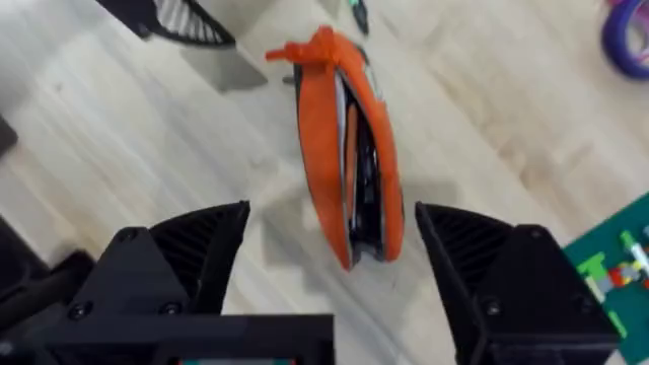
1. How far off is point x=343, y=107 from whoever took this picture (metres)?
approximately 0.306 metres
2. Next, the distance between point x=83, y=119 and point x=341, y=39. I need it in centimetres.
approximately 28.7 centimetres
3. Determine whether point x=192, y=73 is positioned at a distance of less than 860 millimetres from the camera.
yep
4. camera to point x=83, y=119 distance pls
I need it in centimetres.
approximately 39.4 centimetres
